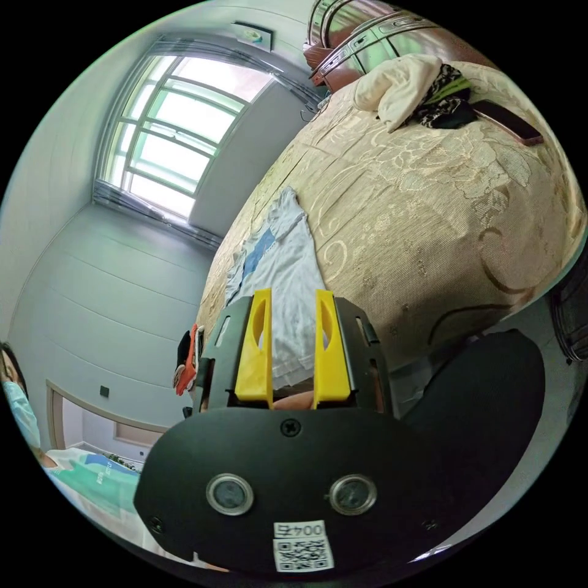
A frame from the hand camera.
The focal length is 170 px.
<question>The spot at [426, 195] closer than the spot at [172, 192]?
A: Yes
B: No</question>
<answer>A</answer>
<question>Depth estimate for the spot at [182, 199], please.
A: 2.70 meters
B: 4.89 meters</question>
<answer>A</answer>
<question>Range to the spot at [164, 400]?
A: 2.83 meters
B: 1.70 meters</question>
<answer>B</answer>
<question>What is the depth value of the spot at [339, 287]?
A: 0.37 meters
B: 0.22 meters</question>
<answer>A</answer>
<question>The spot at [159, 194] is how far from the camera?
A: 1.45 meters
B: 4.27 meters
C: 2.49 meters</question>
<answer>C</answer>
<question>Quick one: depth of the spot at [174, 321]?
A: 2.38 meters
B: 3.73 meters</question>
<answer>A</answer>
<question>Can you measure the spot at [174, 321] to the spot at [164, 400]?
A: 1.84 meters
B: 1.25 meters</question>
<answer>B</answer>
